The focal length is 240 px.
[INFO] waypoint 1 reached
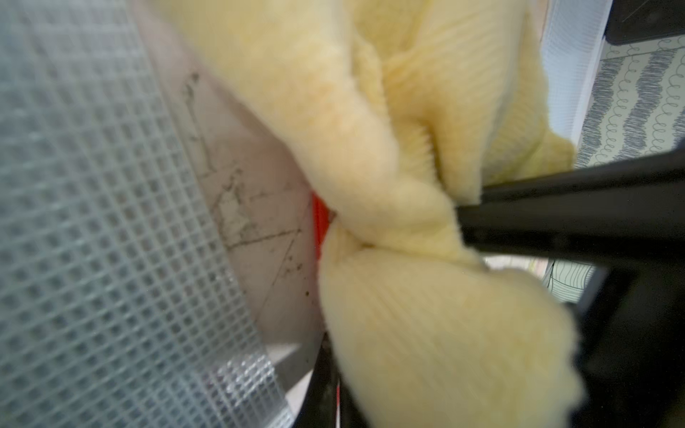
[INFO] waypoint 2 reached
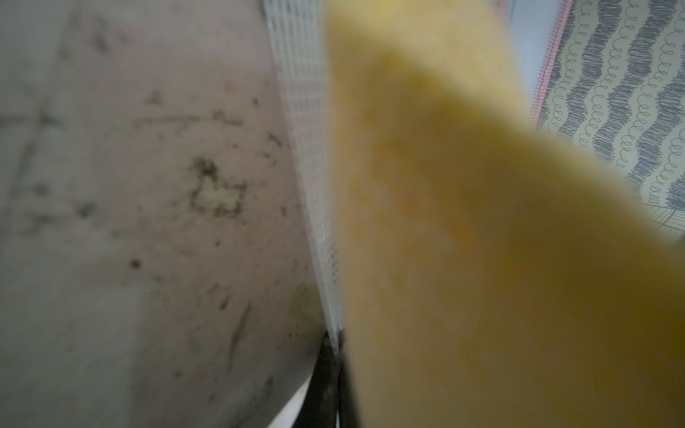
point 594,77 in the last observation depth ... 42.6 cm
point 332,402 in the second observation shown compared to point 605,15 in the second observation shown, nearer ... Point 332,402 in the second observation shown
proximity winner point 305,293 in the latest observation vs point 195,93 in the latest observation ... Point 195,93 in the latest observation
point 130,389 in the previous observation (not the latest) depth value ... 5.3 cm
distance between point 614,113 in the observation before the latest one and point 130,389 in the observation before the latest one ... 69.8 cm
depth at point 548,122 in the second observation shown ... 48.0 cm
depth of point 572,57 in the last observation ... 43.5 cm
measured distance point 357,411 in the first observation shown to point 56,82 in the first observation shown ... 8.5 cm
